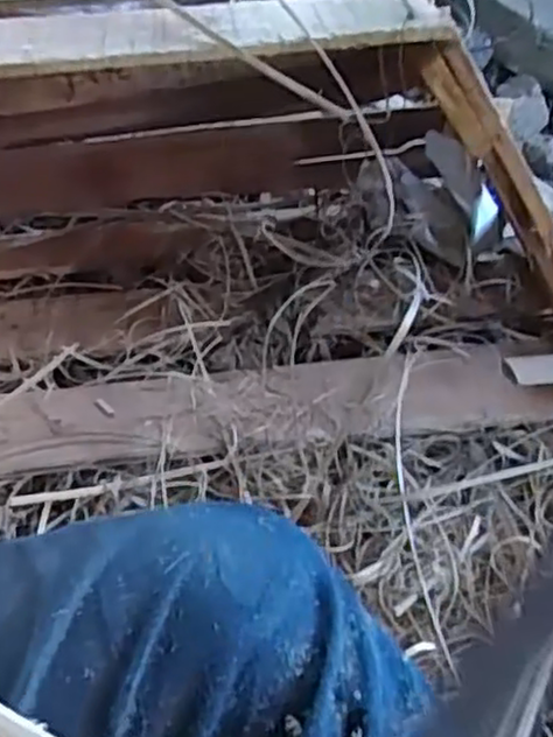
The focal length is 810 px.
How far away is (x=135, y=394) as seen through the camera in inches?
26.37

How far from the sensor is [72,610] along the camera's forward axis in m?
0.31

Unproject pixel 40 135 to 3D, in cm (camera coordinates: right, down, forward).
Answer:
(-22.9, -22.6, 77.0)

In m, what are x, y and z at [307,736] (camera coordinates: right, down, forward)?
(0.011, 0.133, 0.298)

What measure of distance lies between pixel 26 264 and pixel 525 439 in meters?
0.49

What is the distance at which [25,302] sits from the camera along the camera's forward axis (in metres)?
0.74

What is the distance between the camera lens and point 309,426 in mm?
644

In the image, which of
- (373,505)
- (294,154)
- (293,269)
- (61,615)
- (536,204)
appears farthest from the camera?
(294,154)

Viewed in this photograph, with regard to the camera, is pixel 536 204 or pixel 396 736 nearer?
pixel 396 736

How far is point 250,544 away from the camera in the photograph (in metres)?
0.33

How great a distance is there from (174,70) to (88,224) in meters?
0.19

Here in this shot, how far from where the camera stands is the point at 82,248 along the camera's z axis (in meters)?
0.81

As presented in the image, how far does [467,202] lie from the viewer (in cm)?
78.8

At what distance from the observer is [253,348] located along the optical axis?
691mm

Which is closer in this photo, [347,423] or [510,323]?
[347,423]

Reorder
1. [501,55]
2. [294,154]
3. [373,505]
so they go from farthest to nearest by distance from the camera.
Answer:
[501,55] > [294,154] > [373,505]

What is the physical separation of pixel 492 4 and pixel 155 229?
0.59 m

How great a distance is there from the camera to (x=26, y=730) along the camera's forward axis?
0.18m

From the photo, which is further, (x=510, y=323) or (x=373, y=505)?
(x=510, y=323)

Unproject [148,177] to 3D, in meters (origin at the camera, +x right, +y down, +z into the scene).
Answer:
(-0.130, -0.194, 0.814)

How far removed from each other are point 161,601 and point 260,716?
0.181 feet

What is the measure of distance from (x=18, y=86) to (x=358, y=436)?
44.6 cm

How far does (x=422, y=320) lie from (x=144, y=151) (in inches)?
12.67
